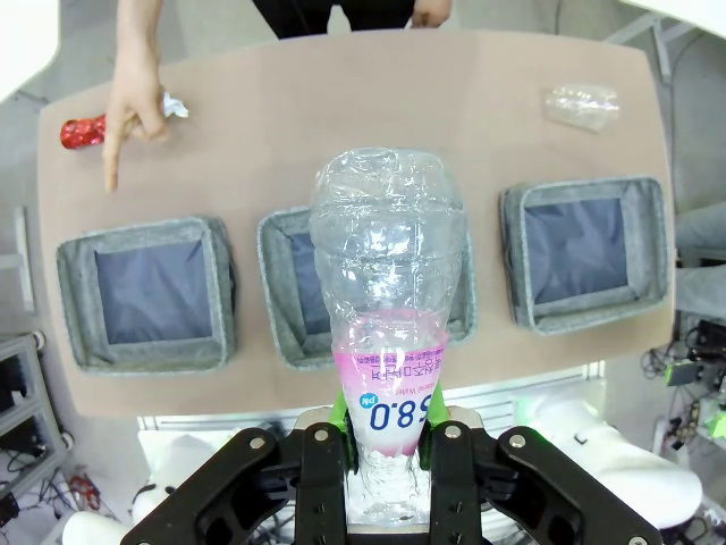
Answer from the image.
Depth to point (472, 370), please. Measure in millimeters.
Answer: 659 millimeters.
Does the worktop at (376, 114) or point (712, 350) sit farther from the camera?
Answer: Point (712, 350).
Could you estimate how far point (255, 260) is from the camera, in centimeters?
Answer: 62.1 centimeters.
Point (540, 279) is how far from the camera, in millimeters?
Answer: 638 millimeters.
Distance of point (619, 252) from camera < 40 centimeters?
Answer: No.
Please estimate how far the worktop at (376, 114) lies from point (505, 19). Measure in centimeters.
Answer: 127.0 centimeters.
